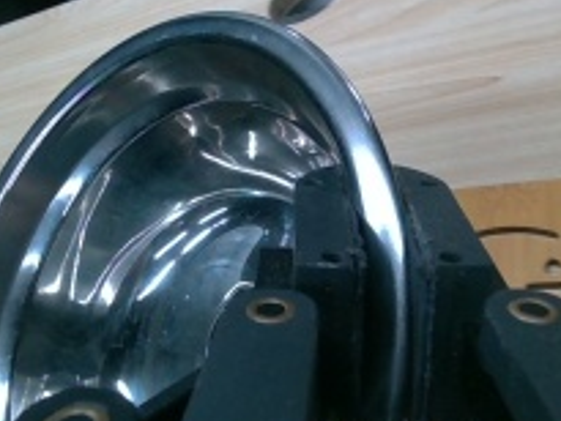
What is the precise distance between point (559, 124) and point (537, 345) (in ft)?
0.61

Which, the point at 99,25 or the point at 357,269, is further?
the point at 99,25

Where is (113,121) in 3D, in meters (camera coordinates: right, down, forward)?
(-0.050, -0.027, 0.181)

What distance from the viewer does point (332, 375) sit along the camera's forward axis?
8.0 centimetres

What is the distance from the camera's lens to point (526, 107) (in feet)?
0.77

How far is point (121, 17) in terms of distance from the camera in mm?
449

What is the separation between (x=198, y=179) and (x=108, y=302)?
0.154ft

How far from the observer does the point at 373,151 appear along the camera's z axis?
0.302 ft

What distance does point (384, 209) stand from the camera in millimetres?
88

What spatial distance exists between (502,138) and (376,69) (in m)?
0.08

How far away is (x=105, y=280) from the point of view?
188mm

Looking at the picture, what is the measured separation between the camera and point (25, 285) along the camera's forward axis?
0.18m

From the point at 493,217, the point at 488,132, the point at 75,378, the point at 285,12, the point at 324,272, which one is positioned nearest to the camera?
the point at 324,272

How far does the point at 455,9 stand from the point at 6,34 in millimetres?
425

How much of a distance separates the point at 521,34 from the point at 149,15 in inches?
10.89

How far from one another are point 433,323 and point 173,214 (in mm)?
121

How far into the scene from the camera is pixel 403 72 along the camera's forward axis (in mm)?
280

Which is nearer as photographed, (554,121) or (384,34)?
(554,121)

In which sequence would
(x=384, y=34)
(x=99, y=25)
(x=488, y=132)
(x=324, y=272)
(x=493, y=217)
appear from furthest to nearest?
(x=99, y=25) > (x=384, y=34) > (x=488, y=132) > (x=493, y=217) > (x=324, y=272)

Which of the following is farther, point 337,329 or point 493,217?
point 493,217

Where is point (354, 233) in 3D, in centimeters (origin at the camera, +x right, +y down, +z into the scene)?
(1.1, 0.3, 8.7)

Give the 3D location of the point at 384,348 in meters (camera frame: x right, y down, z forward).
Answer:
(0.014, 0.019, 0.081)

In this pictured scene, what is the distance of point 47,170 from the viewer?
18.3cm
